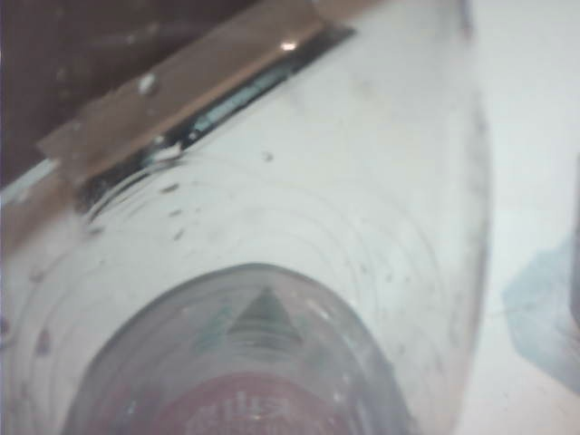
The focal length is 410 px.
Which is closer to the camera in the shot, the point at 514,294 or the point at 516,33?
the point at 514,294

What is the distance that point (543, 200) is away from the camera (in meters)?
0.256

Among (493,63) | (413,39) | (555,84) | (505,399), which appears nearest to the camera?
(505,399)

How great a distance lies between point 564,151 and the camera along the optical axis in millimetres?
275

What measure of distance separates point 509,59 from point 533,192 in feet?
0.526

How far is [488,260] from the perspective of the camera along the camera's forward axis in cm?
24.4

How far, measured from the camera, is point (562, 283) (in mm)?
219

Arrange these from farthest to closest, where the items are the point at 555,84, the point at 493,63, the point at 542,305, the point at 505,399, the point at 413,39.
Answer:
the point at 413,39
the point at 493,63
the point at 555,84
the point at 542,305
the point at 505,399

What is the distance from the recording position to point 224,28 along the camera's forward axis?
502mm

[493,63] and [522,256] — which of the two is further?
[493,63]

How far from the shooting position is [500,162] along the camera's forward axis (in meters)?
0.287

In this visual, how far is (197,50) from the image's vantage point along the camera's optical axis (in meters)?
0.491

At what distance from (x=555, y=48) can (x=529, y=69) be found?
35 mm

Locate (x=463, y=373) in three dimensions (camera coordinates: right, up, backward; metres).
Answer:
(0.084, -0.078, -0.209)

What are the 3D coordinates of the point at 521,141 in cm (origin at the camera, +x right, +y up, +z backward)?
(15.9, 5.4, -29.3)

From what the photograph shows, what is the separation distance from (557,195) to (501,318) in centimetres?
9.3

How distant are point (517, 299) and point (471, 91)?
0.662 feet

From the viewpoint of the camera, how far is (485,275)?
0.791ft

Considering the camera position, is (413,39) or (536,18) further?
(413,39)

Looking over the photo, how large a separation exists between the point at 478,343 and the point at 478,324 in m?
0.011

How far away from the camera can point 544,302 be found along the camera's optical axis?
0.216 metres

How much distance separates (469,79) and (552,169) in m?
0.130

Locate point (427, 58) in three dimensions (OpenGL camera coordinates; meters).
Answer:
(0.127, 0.157, -0.405)
